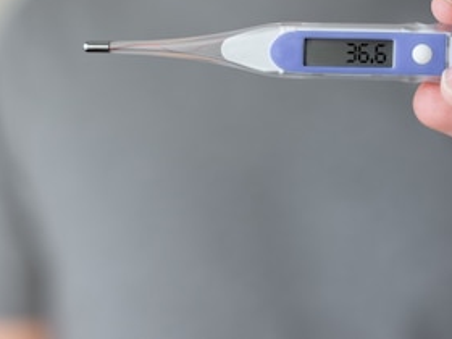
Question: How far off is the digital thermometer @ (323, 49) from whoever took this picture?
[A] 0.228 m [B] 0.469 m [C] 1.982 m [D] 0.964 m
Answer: B

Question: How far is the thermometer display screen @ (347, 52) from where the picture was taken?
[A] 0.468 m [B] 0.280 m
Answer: A

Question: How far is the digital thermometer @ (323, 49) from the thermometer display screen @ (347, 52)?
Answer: 0.007 m

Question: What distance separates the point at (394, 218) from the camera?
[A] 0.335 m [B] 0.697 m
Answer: B

